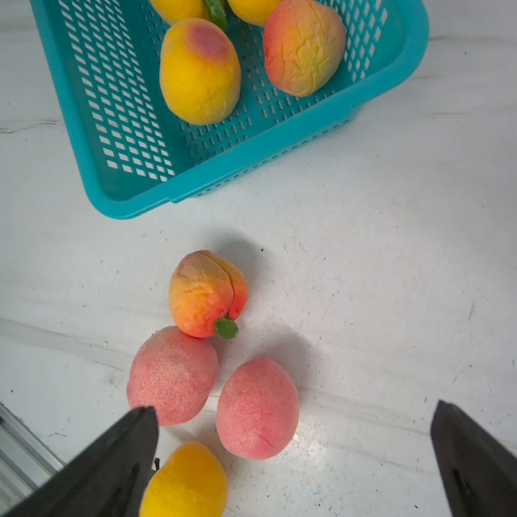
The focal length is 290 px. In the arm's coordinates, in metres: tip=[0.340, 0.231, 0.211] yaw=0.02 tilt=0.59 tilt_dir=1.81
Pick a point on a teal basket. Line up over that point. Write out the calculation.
Teal basket: at (148, 158)
Where the gripper would land: (321, 337)
Offset right in the image: about -0.162 m
Offset up in the image: about 0.159 m
Image right, in the arm's axes = (cos(yaw), sin(yaw)) = (cos(0.02), sin(0.02)) = (1.000, 0.020)
Image up, in the arm's axes = (-sin(yaw), cos(yaw)) = (-0.020, 1.000)
Move = offset right * image right + offset up * image up = -0.162 * (1.000, 0.020) + 0.159 * (-0.020, 1.000) = (-0.165, 0.156) m
Goal = tip + move = (0.340, 0.231) + (-0.165, 0.156) = (0.175, 0.387) m
Length of the move = sqrt((-0.165)^2 + 0.156^2) = 0.227 m
Lined up before moving (within 0.02 m)? 0.227 >= 0.02, so no
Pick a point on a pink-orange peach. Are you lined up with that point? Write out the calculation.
Pink-orange peach: at (257, 410)
Where the gripper would land: (321, 337)
Offset right in the image: about -0.048 m
Offset up in the image: about -0.045 m
Image right, in the arm's axes = (cos(yaw), sin(yaw)) = (cos(0.02), sin(0.02)) = (1.000, 0.020)
Image up, in the arm's axes = (-sin(yaw), cos(yaw)) = (-0.020, 1.000)
Move = offset right * image right + offset up * image up = -0.048 * (1.000, 0.020) + (-0.045) * (-0.020, 1.000) = (-0.047, -0.046) m
Goal = tip + move = (0.340, 0.231) + (-0.047, -0.046) = (0.293, 0.185) m
Length of the move = sqrt((-0.047)^2 + (-0.046)^2) = 0.066 m
Lined up (within 0.02 m)? 0.066 >= 0.02, so no
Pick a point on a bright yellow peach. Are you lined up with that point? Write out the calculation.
Bright yellow peach: at (303, 40)
Where the gripper would land: (321, 337)
Offset right in the image: about -0.009 m
Offset up in the image: about 0.228 m
Image right, in the arm's axes = (cos(yaw), sin(yaw)) = (cos(0.02), sin(0.02)) = (1.000, 0.020)
Image up, in the arm's axes = (-sin(yaw), cos(yaw)) = (-0.020, 1.000)
Move = offset right * image right + offset up * image up = -0.009 * (1.000, 0.020) + 0.228 * (-0.020, 1.000) = (-0.014, 0.228) m
Goal = tip + move = (0.340, 0.231) + (-0.014, 0.228) = (0.326, 0.459) m
Length of the move = sqrt((-0.014)^2 + 0.228^2) = 0.228 m
Lined up (within 0.02 m)? 0.228 >= 0.02, so no
